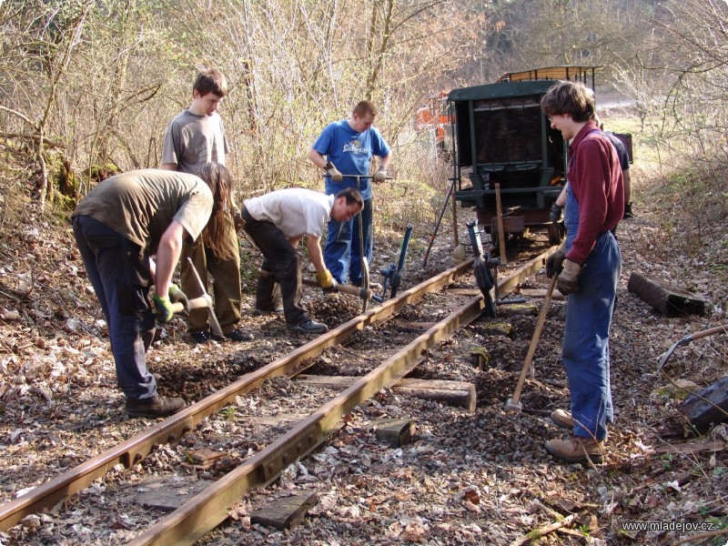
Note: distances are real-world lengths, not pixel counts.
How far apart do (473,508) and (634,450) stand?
1381mm

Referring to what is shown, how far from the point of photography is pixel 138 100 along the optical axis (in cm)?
1015

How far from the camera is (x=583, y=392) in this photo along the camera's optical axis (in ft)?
14.9

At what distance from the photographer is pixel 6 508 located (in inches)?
140

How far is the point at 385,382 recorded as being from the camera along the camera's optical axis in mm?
5770

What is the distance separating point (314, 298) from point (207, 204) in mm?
4151

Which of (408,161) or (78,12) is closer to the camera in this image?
(78,12)

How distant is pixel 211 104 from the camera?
6859 mm

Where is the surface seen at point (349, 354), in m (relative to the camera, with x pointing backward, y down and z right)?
(-6.75, 0.74, -0.13)

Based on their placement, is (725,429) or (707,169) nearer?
(725,429)

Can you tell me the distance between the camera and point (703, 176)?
14.4 metres

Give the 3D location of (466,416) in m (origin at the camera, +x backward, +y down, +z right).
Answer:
(-5.04, 0.98, 0.70)

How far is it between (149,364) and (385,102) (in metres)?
10.2

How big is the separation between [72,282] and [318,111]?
19.1 feet

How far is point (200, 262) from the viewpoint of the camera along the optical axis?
710 centimetres

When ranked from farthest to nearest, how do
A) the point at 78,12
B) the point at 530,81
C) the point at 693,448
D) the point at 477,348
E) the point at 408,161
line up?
the point at 408,161, the point at 530,81, the point at 78,12, the point at 477,348, the point at 693,448

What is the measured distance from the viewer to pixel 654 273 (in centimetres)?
1002

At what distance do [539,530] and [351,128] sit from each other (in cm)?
622

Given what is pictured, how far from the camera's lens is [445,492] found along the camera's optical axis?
4.02m

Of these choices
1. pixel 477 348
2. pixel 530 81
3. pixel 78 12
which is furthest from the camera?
pixel 530 81

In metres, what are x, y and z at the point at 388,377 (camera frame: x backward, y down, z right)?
(-5.84, 0.82, 0.19)

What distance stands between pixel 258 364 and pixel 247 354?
1.08 feet
